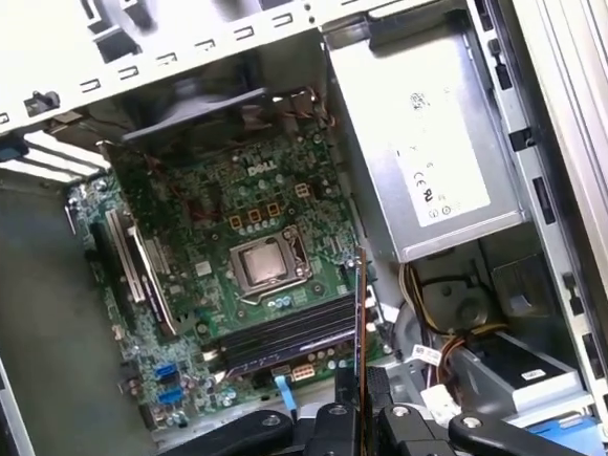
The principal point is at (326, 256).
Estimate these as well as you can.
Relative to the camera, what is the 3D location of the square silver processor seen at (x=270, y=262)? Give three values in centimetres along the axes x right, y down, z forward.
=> (-5.1, 0.6, 37.9)
